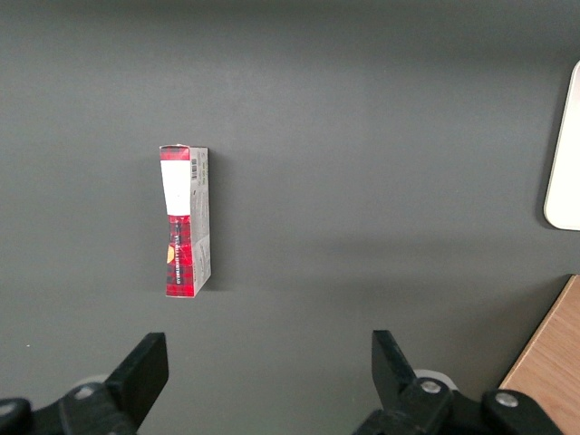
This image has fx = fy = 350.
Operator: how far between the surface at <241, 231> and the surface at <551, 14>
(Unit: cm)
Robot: 54.2 centimetres
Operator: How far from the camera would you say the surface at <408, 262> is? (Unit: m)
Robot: 0.563 metres
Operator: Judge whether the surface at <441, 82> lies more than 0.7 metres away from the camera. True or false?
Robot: false
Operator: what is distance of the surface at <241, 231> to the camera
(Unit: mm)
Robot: 556 millimetres
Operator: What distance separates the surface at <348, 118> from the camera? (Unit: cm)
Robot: 52.0 centimetres
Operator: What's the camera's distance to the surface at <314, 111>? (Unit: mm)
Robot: 518 millimetres
